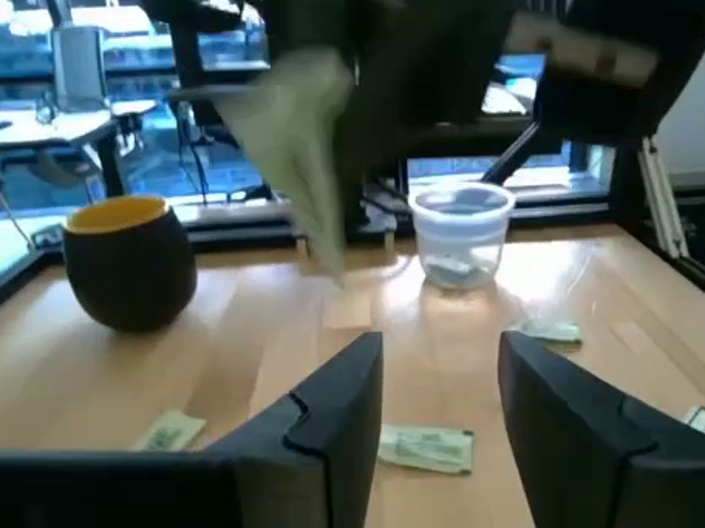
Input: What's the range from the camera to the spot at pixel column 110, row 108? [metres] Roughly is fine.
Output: 2.23
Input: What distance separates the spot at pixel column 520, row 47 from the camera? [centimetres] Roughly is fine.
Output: 15
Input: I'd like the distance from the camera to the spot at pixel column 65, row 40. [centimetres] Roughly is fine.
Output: 247
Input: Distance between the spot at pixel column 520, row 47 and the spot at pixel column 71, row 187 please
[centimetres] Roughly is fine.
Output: 291
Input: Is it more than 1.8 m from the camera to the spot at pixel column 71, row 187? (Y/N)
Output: Y
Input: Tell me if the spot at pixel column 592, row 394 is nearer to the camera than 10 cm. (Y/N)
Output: Y
